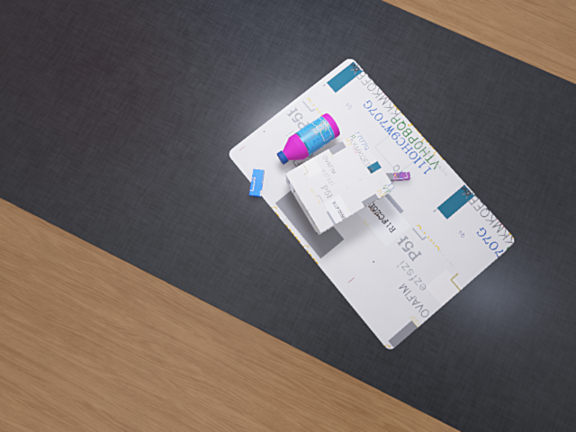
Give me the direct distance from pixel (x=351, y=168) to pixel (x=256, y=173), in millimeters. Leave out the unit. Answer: 213
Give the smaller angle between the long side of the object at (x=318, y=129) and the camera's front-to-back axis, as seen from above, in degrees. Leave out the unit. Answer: 59
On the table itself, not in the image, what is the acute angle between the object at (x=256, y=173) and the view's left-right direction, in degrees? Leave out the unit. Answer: 83
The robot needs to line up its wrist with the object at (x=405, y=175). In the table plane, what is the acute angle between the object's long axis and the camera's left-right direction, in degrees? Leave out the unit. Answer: 3
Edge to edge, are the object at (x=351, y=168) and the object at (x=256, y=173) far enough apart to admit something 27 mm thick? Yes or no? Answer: yes
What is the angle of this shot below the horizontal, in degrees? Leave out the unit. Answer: 83
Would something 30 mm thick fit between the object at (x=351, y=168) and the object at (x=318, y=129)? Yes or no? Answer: no
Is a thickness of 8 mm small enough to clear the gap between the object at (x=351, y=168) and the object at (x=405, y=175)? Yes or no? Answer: yes
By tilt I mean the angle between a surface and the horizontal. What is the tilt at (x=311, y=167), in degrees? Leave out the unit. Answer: 0
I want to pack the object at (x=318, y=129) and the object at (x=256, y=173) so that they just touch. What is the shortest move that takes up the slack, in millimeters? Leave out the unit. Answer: 41
